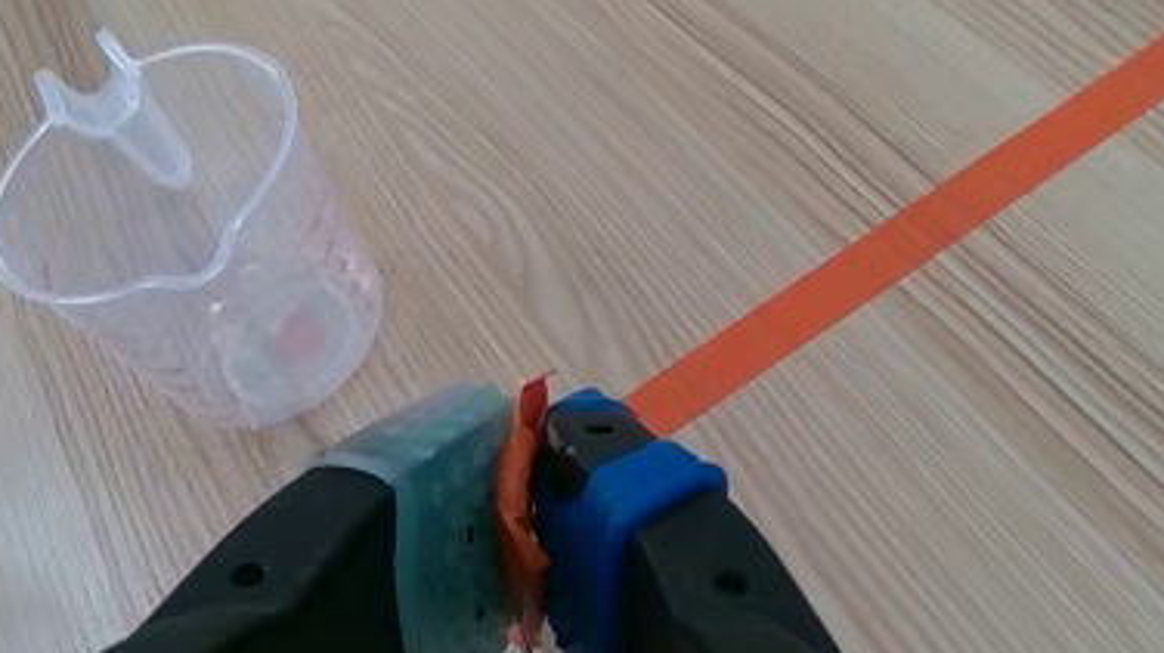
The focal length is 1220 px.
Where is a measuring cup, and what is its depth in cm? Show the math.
Position in the image: (165, 208)
Edge pixels: (41, 108), (373, 331)
Span in the image = sqrt((373 - 41)^2 + (331 - 108)^2) = 400 px
True span: about 11.5 cm
Depth = focal length * true span / span in the image = 1220 * 11.5 / 400 = 35.1 cm
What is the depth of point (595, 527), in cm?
10.2
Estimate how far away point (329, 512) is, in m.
0.098
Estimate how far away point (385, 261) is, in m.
0.408
